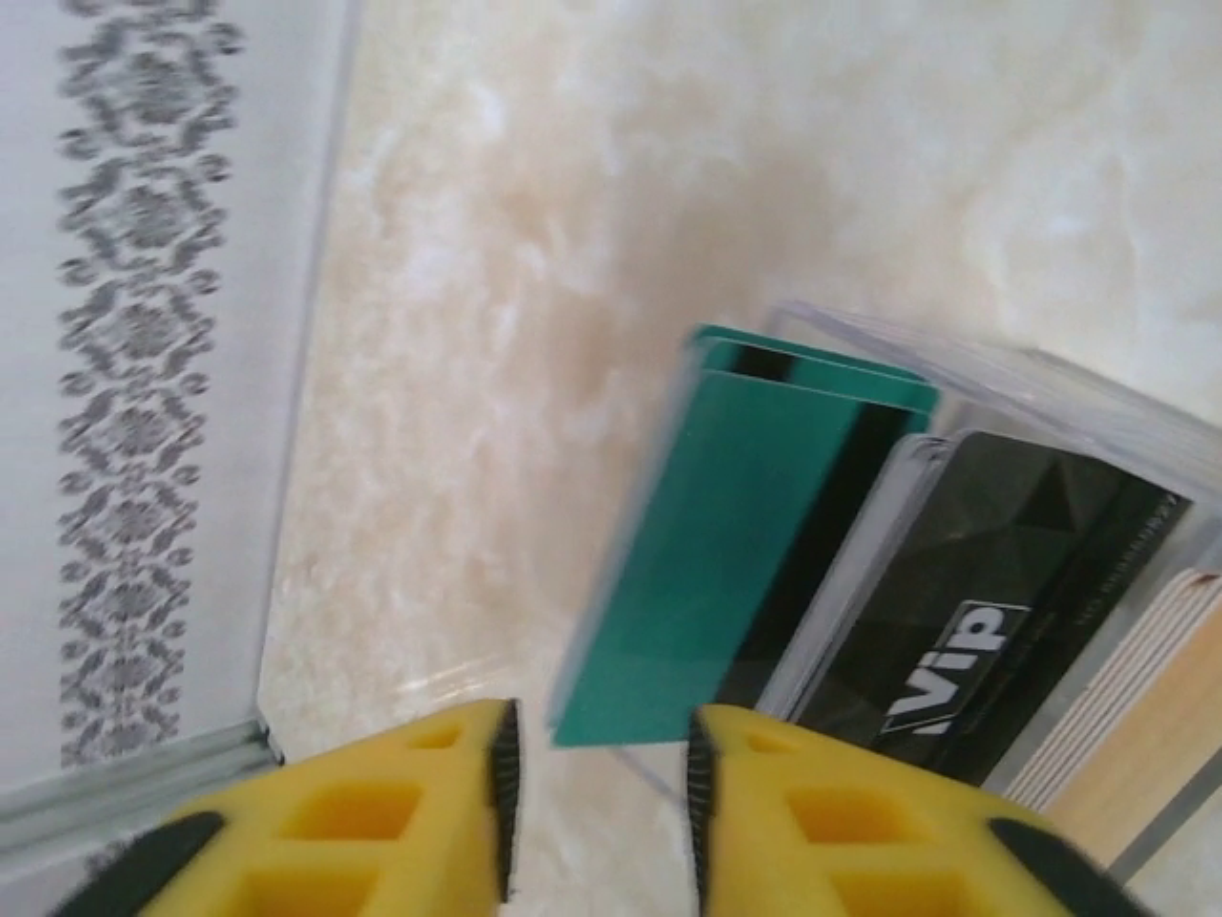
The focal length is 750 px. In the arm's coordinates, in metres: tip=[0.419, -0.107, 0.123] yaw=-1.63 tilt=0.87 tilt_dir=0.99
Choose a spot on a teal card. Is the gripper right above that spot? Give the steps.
Teal card: pixel (734, 554)
Where the gripper would land: (791, 662)
Error right in the picture ≈ -0.017 m
Error up in the picture ≈ 0.015 m
Picture right, in the arm's axes = (cos(yaw), sin(yaw)) = (cos(-1.63), sin(-1.63)) = (-0.059, -0.998)
Picture up, in the arm's axes = (-sin(yaw), cos(yaw)) = (0.998, -0.059)
Move = error right × picture right + error up × picture up = -0.017 × (-0.059, -0.998) + 0.015 × (0.998, -0.059) = (0.016, 0.016) m
Target = tip + move = (0.419, -0.107) + (0.016, 0.016) = (0.435, -0.091) m
Distance to move = √(0.016² + 0.016²) = 0.023 m
Lined up (within 0.02 m)? 0.023 ≥ 0.02, so no
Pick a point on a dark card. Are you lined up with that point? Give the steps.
Dark card: pixel (974, 612)
Where the gripper would land: (791, 662)
Error right in the picture ≈ 0.022 m
Error up in the picture ≈ 0.008 m
Picture right, in the arm's axes = (cos(yaw), sin(yaw)) = (cos(-1.63), sin(-1.63)) = (-0.059, -0.998)
Picture up, in the arm's axes = (-sin(yaw), cos(yaw)) = (0.998, -0.059)
Move = error right × picture right + error up × picture up = 0.022 × (-0.059, -0.998) + 0.008 × (0.998, -0.059) = (0.007, -0.022) m
Target = tip + move = (0.419, -0.107) + (0.007, -0.022) = (0.426, -0.129) m
Distance to move = √(0.007² + (-0.022)²) = 0.023 m
Lined up (within 0.02 m)? 0.023 ≥ 0.02, so no
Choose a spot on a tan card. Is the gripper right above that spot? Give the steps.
Tan card: pixel (1148, 734)
Where the gripper would land: (791, 662)
Error right in the picture ≈ 0.045 m
Error up in the picture ≈ -0.004 m
Picture right, in the arm's axes = (cos(yaw), sin(yaw)) = (cos(-1.63), sin(-1.63)) = (-0.059, -0.998)
Picture up, in the arm's axes = (-sin(yaw), cos(yaw)) = (0.998, -0.059)
Move = error right × picture right + error up × picture up = 0.045 × (-0.059, -0.998) + (-0.004) × (0.998, -0.059) = (-0.007, -0.045) m
Target = tip + move = (0.419, -0.107) + (-0.007, -0.045) = (0.412, -0.152) m
Distance to move = √((-0.007)² + (-0.045)²) = 0.046 m
Lined up (within 0.02 m)? 0.046 ≥ 0.02, so no
